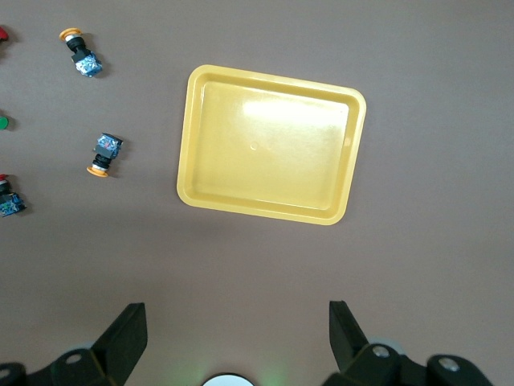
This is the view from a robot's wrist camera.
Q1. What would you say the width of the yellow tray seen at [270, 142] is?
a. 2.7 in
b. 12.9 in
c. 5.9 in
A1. b

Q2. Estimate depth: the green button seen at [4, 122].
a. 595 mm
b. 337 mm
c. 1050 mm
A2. a

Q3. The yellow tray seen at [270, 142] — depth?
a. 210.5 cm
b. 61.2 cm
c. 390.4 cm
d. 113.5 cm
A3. b

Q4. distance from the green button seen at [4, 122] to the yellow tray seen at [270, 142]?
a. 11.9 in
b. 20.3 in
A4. b

